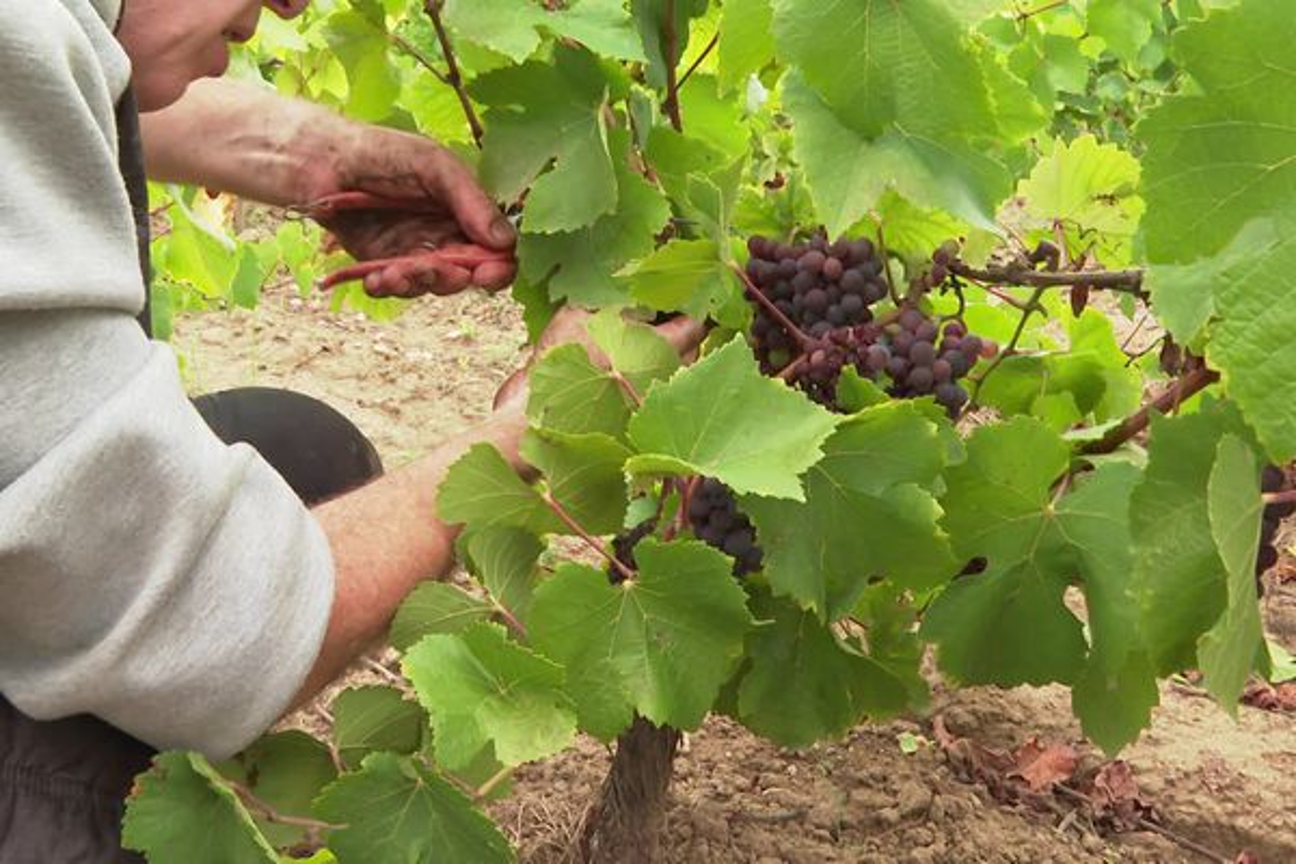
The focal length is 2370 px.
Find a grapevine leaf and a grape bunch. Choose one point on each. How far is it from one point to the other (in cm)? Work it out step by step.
Grapevine leaf: at (1109, 610), depth ≈ 138.4 cm
Grape bunch: at (854, 322), depth ≈ 136.7 cm
Gap across the image ≈ 22.5 cm
Depth gap = 138.4 - 136.7 = 1.7 cm
Distance = √(gap across the image² + depth gap²) = √(22.5² + 1.7²) = 22.6 cm
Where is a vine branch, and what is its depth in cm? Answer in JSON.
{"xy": [1055, 277], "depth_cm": 139.1}
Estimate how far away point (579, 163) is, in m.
1.493
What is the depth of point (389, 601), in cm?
138.8
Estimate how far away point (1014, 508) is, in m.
1.382
